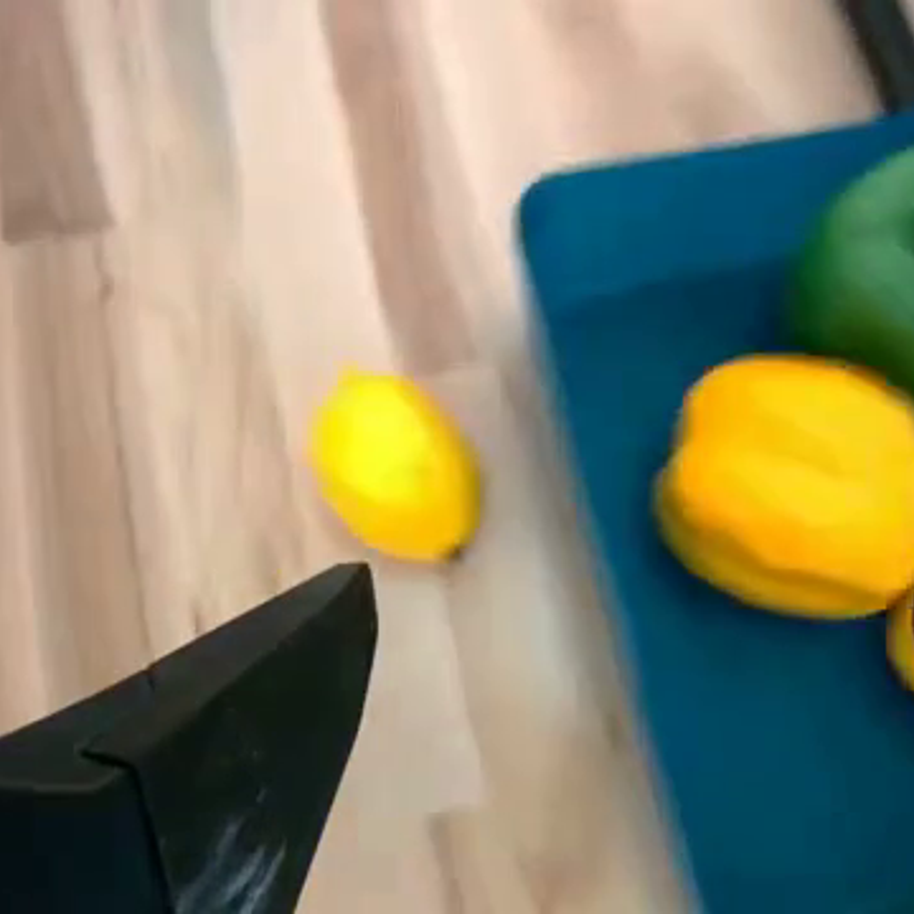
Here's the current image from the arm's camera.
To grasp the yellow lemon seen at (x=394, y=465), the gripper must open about 62 mm.
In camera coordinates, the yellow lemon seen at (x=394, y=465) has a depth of 250 mm.
